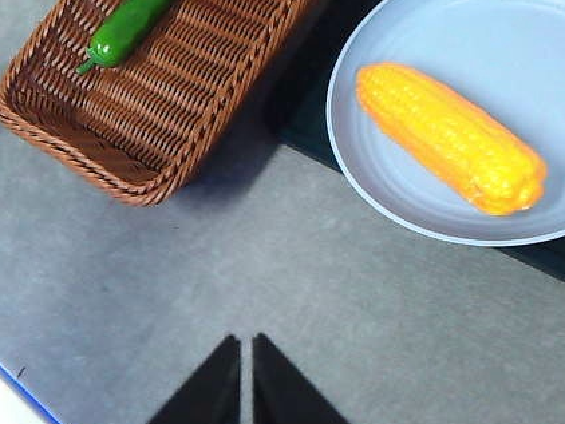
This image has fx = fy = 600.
Of the brown wicker basket and the corn, the more distant from the viewpoint is the brown wicker basket.
The true width of the corn is 4 cm.
The estimated distance from the brown wicker basket at pixel 135,125 to the light-blue plate at pixel 546,38 is 29 cm.
The longest side of the corn is approximately 13 cm.
